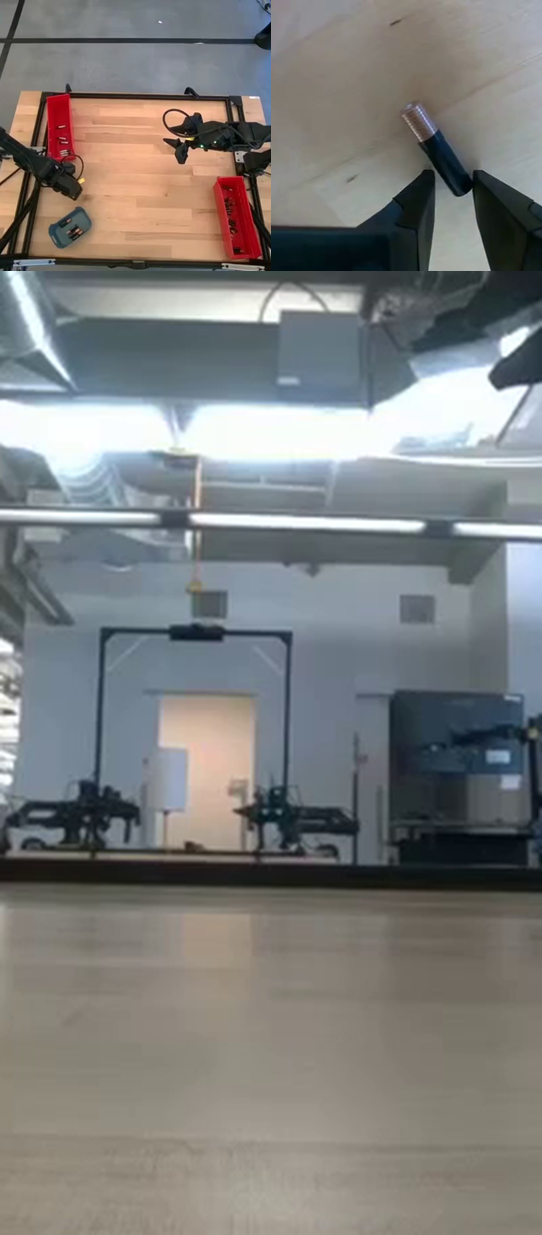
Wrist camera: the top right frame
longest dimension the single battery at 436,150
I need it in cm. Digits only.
4.5
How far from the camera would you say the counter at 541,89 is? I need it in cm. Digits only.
9.4
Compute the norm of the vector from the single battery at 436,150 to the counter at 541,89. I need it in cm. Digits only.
4.7
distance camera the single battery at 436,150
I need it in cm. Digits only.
9.6
